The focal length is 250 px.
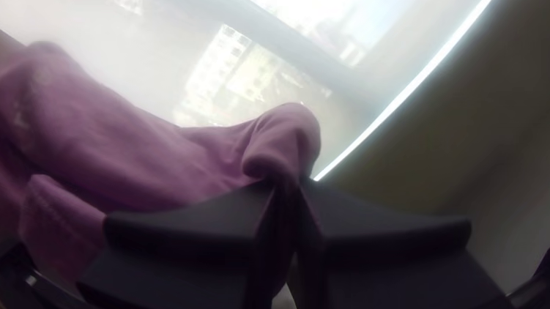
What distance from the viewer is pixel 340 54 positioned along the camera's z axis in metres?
0.468

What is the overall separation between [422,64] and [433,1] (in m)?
0.157

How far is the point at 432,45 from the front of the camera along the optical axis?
457 millimetres

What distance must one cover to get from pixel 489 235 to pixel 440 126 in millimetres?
675

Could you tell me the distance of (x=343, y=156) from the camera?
2.158ft

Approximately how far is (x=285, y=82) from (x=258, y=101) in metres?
0.070

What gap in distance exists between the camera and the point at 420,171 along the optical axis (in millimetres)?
764

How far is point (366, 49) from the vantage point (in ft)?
1.513

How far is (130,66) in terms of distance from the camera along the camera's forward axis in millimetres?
415

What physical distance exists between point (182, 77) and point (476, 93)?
0.801 meters

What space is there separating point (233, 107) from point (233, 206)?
475 mm

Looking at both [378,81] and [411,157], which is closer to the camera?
[378,81]

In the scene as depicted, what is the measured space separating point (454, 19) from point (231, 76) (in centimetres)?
52.5

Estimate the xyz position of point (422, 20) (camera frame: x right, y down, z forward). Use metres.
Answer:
(0.316, -0.277, 0.413)

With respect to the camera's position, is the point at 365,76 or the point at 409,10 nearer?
the point at 409,10

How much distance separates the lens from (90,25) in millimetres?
346

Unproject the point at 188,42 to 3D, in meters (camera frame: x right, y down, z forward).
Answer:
(-0.165, -0.204, 0.417)

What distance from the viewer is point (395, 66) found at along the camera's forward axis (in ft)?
1.619

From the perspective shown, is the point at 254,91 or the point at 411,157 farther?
the point at 411,157

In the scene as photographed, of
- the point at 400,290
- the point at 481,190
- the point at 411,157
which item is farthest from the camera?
the point at 481,190

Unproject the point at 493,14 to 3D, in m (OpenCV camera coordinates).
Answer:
(0.562, -0.331, 0.379)

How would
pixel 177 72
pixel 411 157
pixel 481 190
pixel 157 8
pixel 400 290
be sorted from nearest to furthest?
pixel 400 290 → pixel 157 8 → pixel 177 72 → pixel 411 157 → pixel 481 190

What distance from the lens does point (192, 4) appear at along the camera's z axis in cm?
37.1
